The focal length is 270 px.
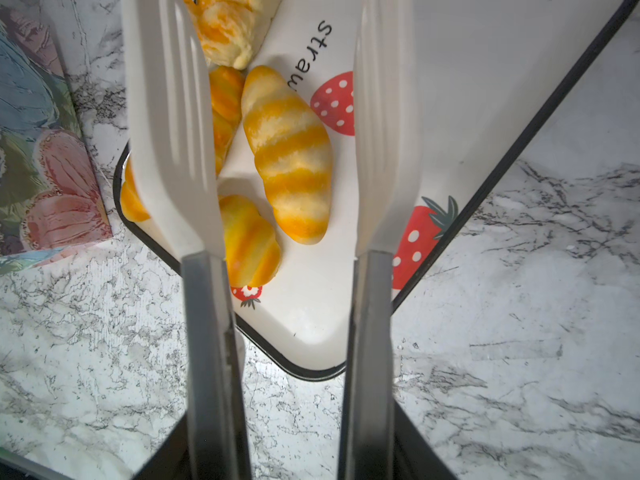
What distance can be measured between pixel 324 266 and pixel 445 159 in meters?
0.12

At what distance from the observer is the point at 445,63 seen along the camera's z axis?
19.7 centimetres

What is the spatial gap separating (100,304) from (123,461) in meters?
0.17

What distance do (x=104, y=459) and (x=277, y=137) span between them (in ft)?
1.26

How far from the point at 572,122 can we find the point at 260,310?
26.3 centimetres

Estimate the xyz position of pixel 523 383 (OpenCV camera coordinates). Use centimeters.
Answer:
(14.8, 9.8, 21.5)

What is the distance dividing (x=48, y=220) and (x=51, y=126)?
84mm

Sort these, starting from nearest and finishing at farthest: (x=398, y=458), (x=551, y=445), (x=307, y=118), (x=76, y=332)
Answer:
(x=398, y=458)
(x=307, y=118)
(x=551, y=445)
(x=76, y=332)

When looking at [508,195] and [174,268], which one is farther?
[174,268]

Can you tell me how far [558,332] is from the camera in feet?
0.68

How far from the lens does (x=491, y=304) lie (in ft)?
0.70

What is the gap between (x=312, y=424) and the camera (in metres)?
0.24

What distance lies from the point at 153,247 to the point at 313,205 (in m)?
0.16

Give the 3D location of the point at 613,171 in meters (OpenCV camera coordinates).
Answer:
(0.191, -0.043, 0.192)

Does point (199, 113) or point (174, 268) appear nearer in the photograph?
point (199, 113)

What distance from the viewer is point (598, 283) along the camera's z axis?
20.1cm

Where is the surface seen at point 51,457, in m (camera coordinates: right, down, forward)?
(-0.326, 0.248, 0.306)

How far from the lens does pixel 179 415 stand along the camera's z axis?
0.883 feet

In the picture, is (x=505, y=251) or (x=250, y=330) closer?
(x=505, y=251)

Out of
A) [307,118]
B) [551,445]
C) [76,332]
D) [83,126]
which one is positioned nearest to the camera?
[307,118]

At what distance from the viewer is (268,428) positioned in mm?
253

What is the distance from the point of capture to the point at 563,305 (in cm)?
20.5

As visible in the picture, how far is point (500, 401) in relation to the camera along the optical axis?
0.22 metres
